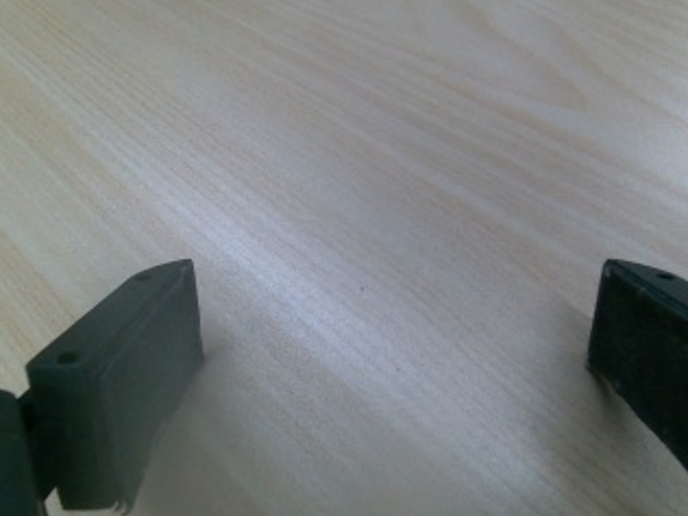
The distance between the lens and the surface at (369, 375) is 10.1 cm.
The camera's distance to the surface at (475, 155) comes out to 12.7 cm.
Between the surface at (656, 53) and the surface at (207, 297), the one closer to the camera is the surface at (207, 297).
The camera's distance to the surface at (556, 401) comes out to 9.8 cm.
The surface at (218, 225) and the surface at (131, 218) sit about 2.2 cm from each other.
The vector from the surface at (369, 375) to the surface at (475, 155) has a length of 6.6 cm.
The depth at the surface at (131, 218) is 12.0 cm.
